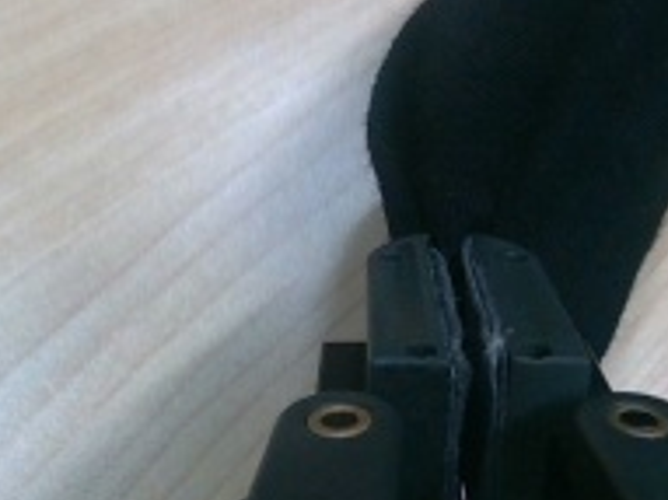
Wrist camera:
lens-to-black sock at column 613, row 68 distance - 160 mm
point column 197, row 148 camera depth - 155 mm
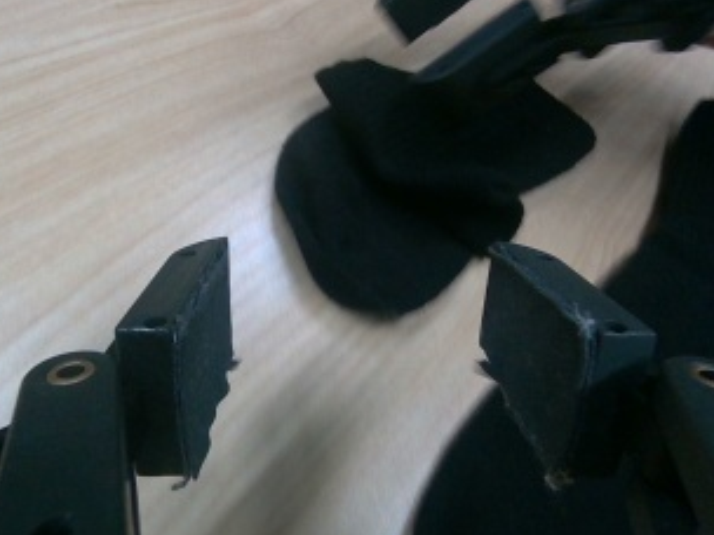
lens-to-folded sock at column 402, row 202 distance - 181 mm
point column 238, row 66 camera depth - 202 mm
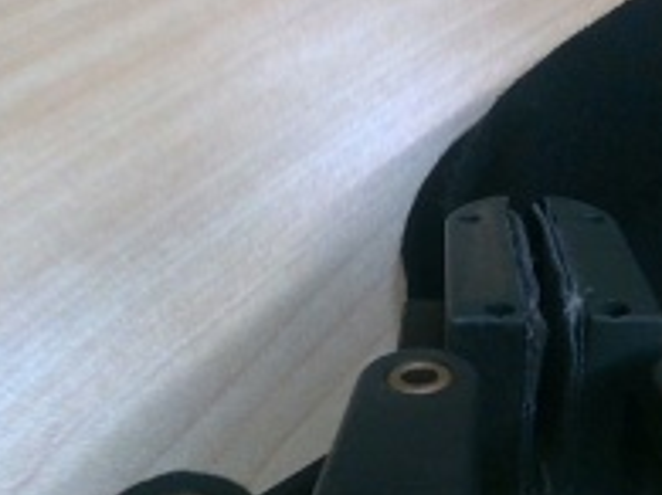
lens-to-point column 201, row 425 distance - 141 mm
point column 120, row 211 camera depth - 158 mm
